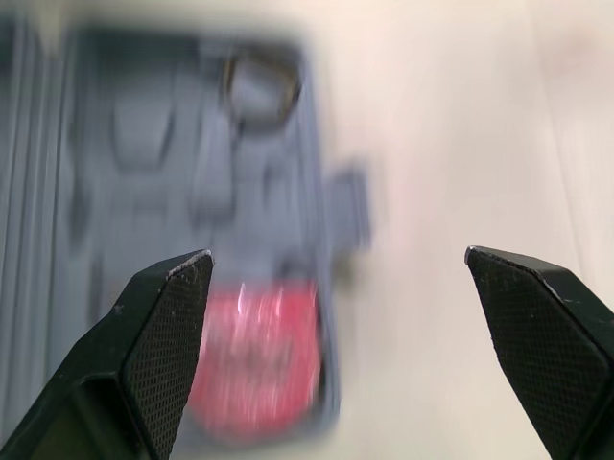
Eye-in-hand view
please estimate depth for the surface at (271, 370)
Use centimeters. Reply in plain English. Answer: From where the picture was taken, the surface at (271, 370) is about 16.0 cm away.
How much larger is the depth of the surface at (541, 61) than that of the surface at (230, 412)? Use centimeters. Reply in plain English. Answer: From the viewpoint, the surface at (541, 61) is farther than the surface at (230, 412) by approximately 12.0 cm.
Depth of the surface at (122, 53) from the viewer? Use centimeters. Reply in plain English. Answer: The scene depth at the surface at (122, 53) is 18.5 cm.
